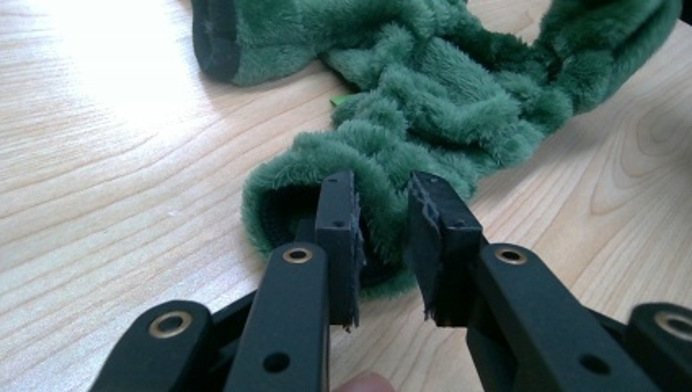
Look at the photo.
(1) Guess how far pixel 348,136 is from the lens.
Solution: Around 10.5 cm
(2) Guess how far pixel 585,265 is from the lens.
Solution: Around 14.3 cm
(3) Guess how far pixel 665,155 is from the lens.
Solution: Around 20.7 cm
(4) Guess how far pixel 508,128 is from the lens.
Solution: Around 12.9 cm
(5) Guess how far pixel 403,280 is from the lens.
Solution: Around 9.8 cm
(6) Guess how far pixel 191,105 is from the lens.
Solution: Around 14.5 cm
